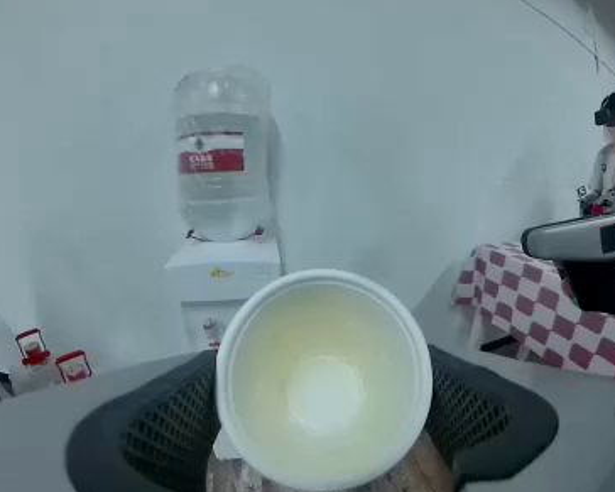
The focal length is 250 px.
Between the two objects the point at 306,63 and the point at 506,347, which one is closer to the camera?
the point at 306,63

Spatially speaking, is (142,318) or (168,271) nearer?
(168,271)

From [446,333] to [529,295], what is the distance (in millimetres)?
536

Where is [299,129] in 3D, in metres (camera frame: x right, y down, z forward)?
(-0.027, -0.391, 0.802)

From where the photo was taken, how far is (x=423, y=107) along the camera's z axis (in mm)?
849

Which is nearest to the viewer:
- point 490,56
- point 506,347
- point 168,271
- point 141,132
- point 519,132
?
point 168,271

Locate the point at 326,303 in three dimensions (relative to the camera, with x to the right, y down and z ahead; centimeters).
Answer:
(0.7, 2.2, 9.5)

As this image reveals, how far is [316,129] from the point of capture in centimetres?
81.2

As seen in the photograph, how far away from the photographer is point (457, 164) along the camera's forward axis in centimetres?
93.7

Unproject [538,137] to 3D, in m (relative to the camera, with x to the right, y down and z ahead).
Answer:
(1.213, -0.555, 0.983)

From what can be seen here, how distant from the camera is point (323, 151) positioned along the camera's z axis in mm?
836

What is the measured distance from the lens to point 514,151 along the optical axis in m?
0.974

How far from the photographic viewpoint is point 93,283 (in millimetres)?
803

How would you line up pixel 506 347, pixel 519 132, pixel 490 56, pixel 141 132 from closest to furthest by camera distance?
pixel 141 132
pixel 490 56
pixel 519 132
pixel 506 347

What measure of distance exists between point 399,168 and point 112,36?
45.28 inches

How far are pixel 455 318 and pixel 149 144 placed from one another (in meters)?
1.511

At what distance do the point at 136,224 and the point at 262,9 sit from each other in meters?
0.857

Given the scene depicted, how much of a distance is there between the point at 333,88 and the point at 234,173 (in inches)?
19.26

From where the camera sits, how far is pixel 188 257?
618 mm

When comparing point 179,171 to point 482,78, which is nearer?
point 179,171

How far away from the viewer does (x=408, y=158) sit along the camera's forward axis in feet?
2.933

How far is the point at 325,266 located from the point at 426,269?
1.512 ft

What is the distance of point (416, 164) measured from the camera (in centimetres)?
90.8
